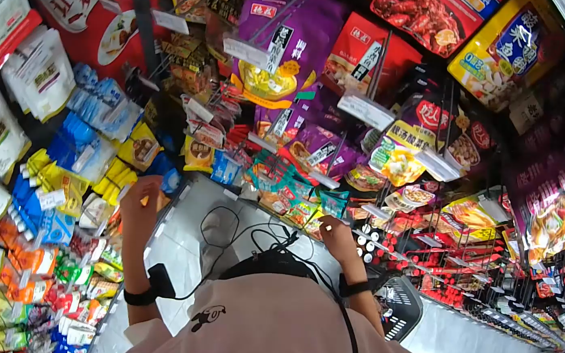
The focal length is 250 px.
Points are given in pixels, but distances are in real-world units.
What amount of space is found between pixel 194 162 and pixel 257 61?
1015 millimetres

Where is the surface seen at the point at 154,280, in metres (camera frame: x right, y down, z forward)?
(-0.225, 0.190, 0.377)

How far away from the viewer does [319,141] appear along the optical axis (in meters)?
0.758

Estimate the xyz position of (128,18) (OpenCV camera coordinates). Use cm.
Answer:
(-61.9, -65.2, 72.0)

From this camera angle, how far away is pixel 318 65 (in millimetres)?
549

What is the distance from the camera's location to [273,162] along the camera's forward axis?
980 mm

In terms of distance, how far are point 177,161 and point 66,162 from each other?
736mm

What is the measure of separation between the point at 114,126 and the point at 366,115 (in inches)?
28.99

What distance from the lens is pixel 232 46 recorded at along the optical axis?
34.4 cm

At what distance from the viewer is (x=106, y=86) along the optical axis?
56.1cm

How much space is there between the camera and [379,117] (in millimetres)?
338

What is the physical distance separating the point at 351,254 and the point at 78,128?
2.667ft

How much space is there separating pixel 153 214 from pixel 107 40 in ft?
2.756

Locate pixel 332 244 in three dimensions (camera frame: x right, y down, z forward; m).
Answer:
(0.113, 0.151, 0.533)

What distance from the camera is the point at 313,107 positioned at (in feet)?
2.424

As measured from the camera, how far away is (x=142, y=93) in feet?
3.907

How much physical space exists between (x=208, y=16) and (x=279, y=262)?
0.690 meters

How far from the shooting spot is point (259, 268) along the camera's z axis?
1.928ft
